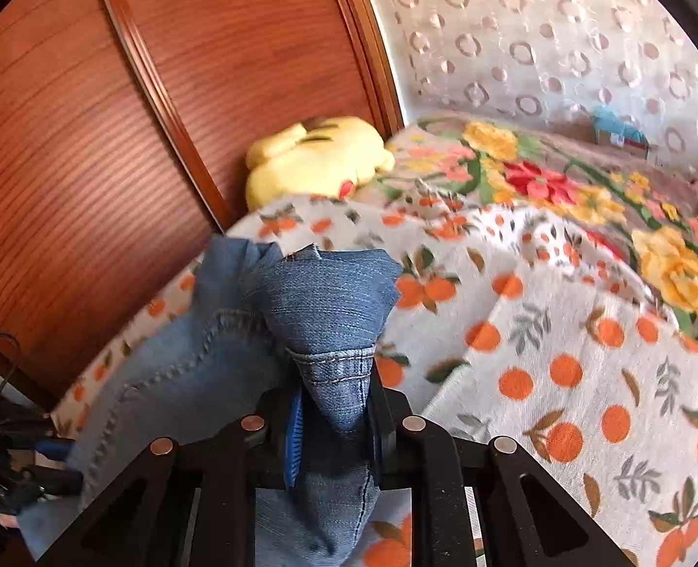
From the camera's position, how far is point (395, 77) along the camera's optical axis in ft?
5.518

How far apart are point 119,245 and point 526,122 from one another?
6.194ft

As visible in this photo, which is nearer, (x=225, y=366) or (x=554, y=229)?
(x=225, y=366)

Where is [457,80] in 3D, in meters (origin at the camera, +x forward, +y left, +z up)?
(1.436, -0.654, 1.186)

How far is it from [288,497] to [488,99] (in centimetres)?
192.0

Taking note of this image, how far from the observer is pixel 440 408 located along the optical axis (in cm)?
14.7

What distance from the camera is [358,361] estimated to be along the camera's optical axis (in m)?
0.102

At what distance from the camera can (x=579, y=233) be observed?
455mm

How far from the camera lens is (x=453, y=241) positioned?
22.5 centimetres

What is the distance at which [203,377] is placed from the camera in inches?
4.83

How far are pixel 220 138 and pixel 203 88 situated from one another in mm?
137

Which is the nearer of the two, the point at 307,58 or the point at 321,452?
the point at 321,452

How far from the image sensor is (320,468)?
0.100 m

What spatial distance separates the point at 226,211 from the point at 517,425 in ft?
2.432

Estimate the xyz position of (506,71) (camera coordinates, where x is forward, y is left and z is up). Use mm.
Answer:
(1198, -865, 1143)

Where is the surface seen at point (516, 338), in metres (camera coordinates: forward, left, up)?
(0.160, -0.099, -0.032)

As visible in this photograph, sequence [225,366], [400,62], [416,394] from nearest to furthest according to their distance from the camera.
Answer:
1. [225,366]
2. [416,394]
3. [400,62]

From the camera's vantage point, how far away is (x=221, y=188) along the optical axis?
0.673 m

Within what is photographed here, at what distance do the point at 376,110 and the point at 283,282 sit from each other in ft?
3.481

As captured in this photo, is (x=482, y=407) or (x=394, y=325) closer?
(x=482, y=407)

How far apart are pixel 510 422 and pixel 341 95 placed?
3.210 feet

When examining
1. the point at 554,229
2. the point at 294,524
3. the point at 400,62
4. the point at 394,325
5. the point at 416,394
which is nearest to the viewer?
the point at 294,524

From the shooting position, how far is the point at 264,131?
70.2cm
